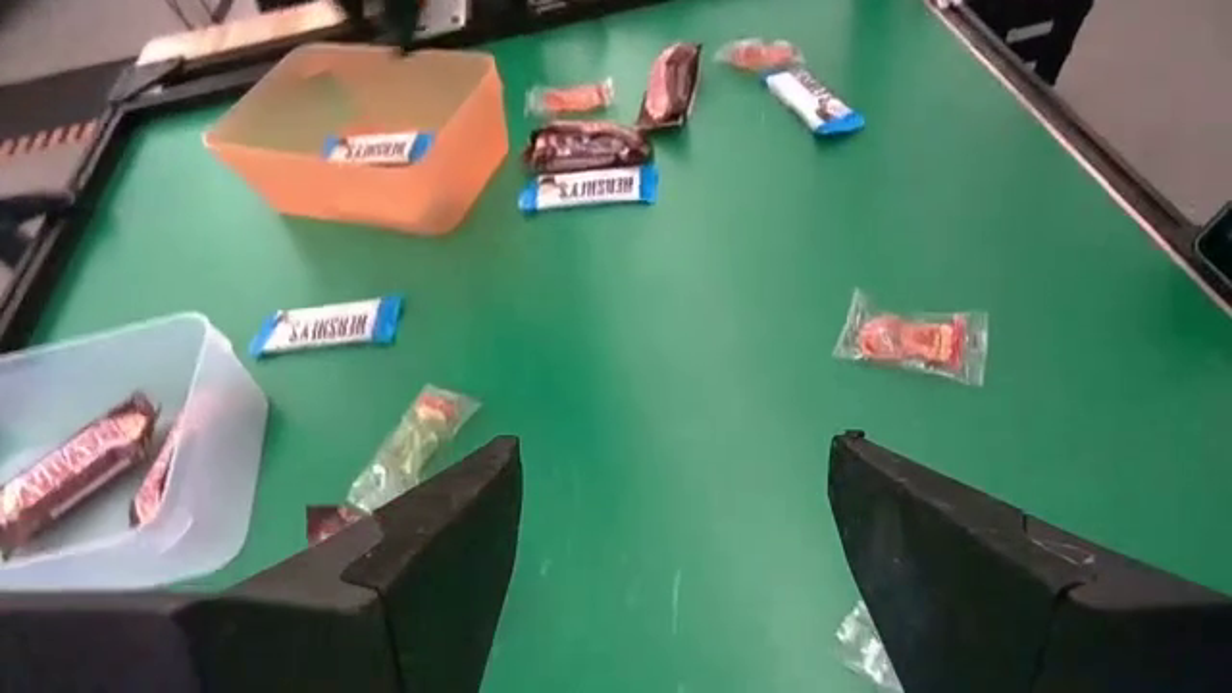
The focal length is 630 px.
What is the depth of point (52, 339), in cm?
42.6
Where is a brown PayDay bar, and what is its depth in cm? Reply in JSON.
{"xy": [45, 491], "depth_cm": 32.6}
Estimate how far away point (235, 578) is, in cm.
30.9
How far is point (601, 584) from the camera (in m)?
0.282
